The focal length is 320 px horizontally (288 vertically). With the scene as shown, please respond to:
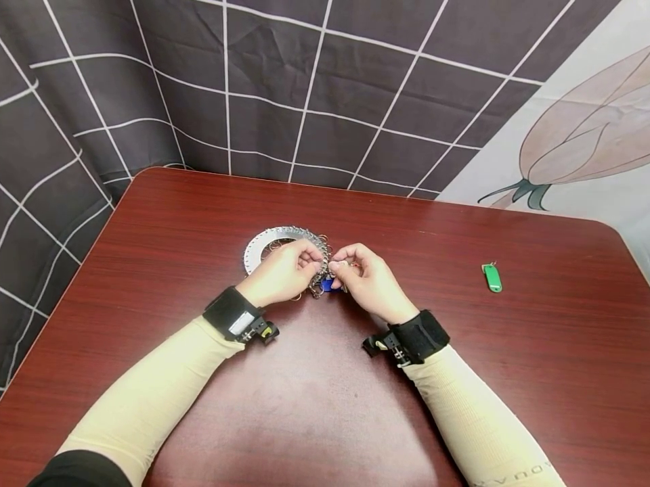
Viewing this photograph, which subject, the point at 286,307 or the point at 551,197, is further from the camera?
the point at 551,197

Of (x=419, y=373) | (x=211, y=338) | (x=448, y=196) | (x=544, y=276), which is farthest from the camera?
(x=448, y=196)

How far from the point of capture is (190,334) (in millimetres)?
362

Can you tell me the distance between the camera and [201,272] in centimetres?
51.2

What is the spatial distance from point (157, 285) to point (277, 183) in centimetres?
32.2

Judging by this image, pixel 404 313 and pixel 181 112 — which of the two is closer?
pixel 404 313

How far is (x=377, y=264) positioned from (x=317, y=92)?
11.79 inches

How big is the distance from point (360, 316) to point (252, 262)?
0.20 m

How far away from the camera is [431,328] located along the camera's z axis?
409 mm

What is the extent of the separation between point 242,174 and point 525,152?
1.687ft

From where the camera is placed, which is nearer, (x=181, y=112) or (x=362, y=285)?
(x=362, y=285)

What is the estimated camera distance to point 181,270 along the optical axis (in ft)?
1.67

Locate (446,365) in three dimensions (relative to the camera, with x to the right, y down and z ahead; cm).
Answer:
(14.5, 16.2, 39.4)

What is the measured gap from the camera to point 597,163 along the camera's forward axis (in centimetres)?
57.0

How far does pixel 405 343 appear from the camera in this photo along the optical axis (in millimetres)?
412

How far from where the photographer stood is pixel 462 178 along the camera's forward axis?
62.1 cm

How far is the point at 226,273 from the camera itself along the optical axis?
519 millimetres

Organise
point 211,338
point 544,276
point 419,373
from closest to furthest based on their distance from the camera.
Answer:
point 211,338 < point 419,373 < point 544,276

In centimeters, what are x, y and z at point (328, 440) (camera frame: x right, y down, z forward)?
(0.3, 28.1, 40.9)

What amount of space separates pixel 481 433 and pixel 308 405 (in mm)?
205

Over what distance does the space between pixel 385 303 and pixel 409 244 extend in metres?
0.21

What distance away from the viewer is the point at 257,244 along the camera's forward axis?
1.762 feet

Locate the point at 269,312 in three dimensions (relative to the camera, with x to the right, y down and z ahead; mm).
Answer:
(-90, 122, 503)
